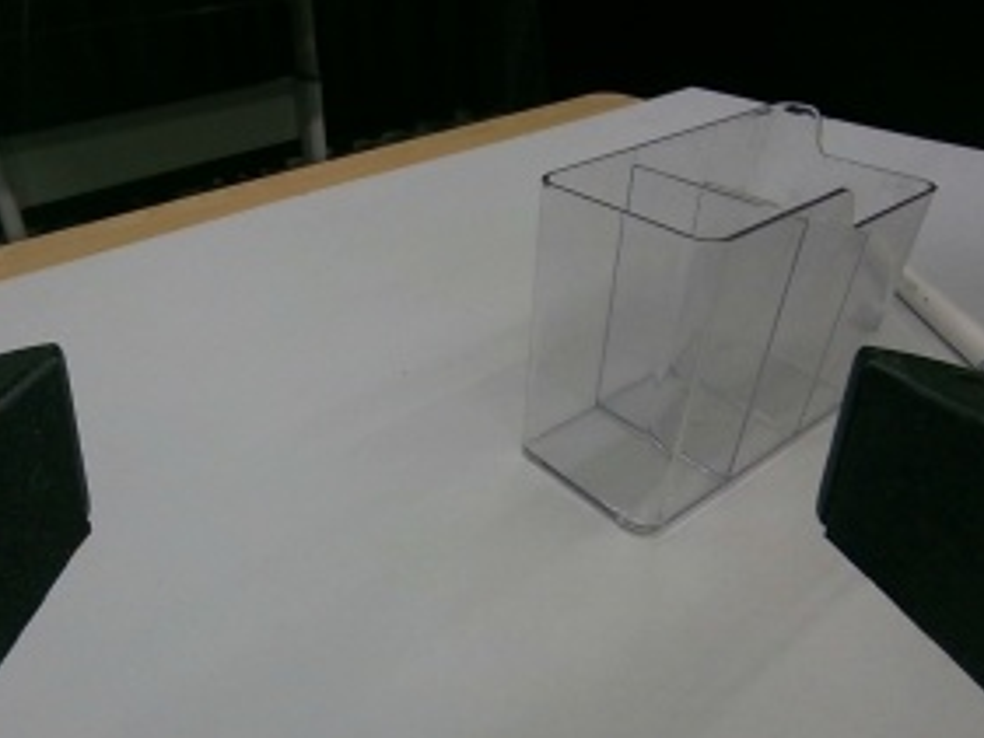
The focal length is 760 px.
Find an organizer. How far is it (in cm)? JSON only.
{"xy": [723, 250], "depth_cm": 18.7}
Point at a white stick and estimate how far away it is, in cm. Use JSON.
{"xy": [971, 341], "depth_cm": 31.1}
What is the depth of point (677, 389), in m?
0.21
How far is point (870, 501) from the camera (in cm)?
7.2
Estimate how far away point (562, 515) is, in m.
0.26
